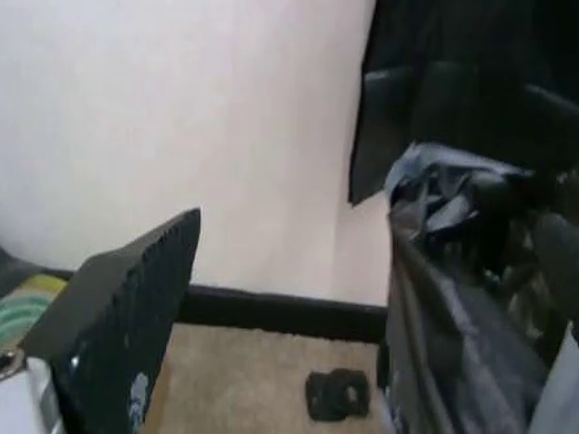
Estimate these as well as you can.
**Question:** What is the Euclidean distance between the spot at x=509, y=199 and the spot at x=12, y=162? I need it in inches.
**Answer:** A string stretched from the spot at x=509, y=199 to the spot at x=12, y=162 would measure 21.2 in.

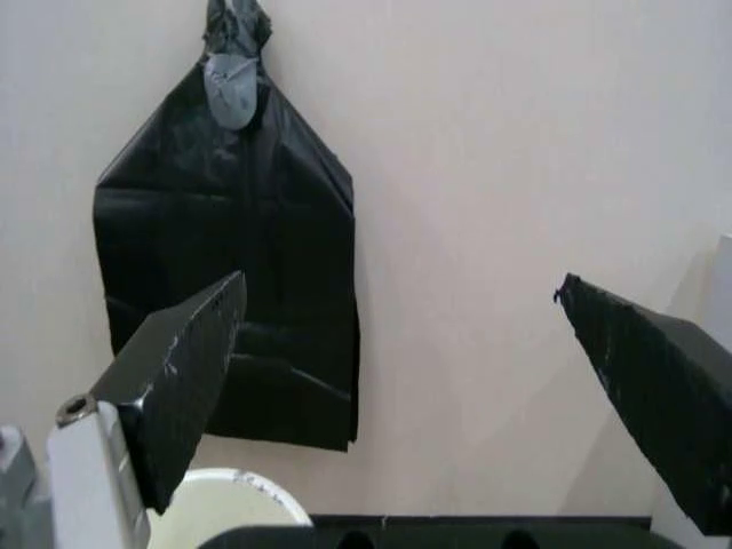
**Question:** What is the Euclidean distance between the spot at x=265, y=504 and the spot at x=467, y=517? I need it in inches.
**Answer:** A string stretched from the spot at x=265, y=504 to the spot at x=467, y=517 would measure 15.1 in.

